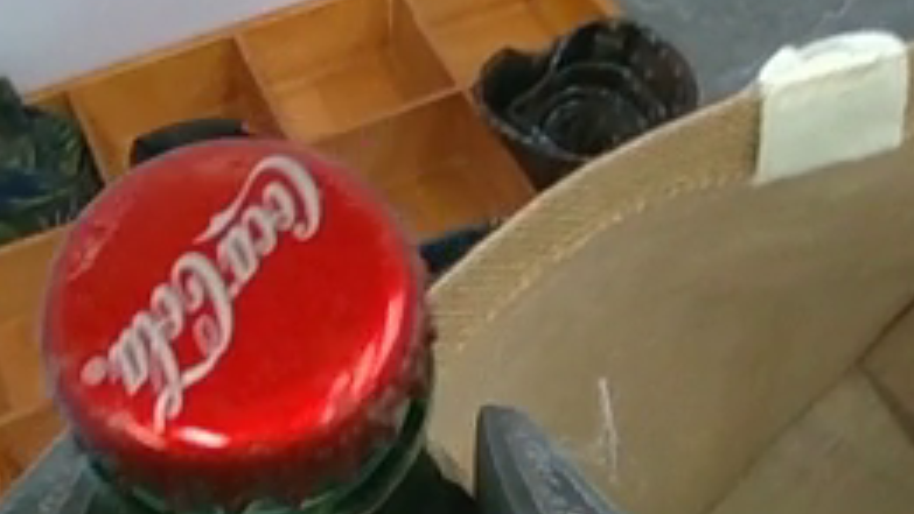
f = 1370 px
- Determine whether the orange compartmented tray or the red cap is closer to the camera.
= red cap
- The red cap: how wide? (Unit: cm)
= 3.1
